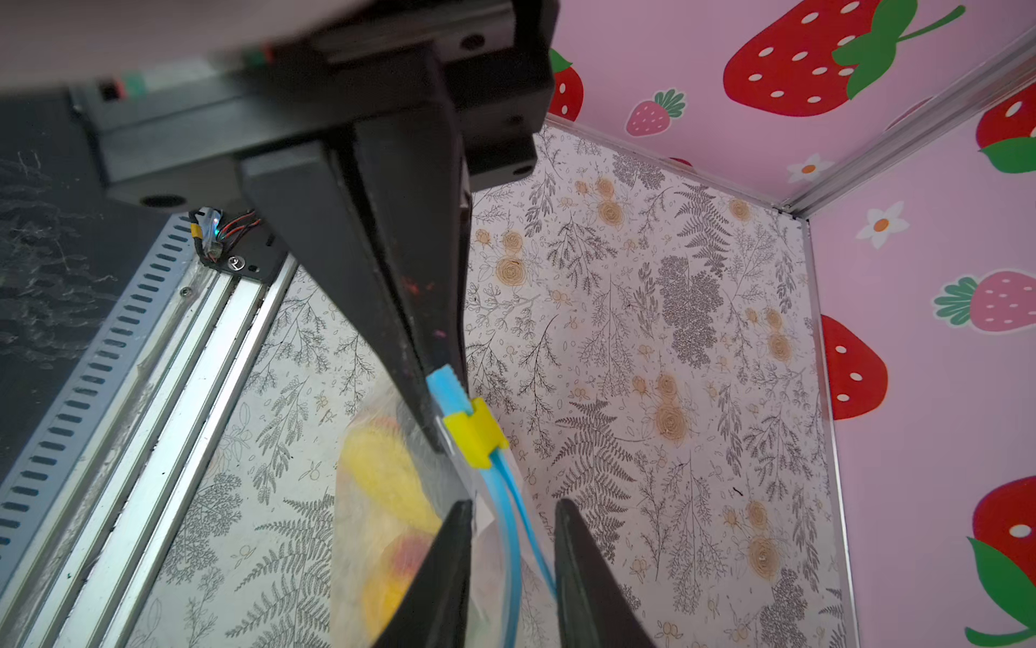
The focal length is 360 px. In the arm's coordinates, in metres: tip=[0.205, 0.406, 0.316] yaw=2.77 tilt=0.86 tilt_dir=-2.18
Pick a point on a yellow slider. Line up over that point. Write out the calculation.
Yellow slider: at (476, 432)
Going straight down, the gripper lands at: (428, 477)
Error right in the image ≈ -0.012 m, after correcting for the viewing angle (in raw pixels, the point is right of the landing spot)
Error up in the image ≈ 0.020 m
Image right, in the arm's axes = (cos(yaw), sin(yaw)) = (cos(2.77), sin(2.77)) = (-0.932, 0.363)
Image up, in the arm's axes = (-sin(yaw), cos(yaw)) = (-0.363, -0.932)
Move = error right × image right + error up × image up = -0.012 × (-0.932, 0.363) + 0.020 × (-0.363, -0.932) = (0.004, -0.023) m
Goal = tip + move = (0.205, 0.406) + (0.004, -0.023) = (0.209, 0.383) m
Distance to move = √(0.004² + (-0.023)²) = 0.023 m
Lined up before moving (within 0.02 m)? 0.023 ≥ 0.02, so no
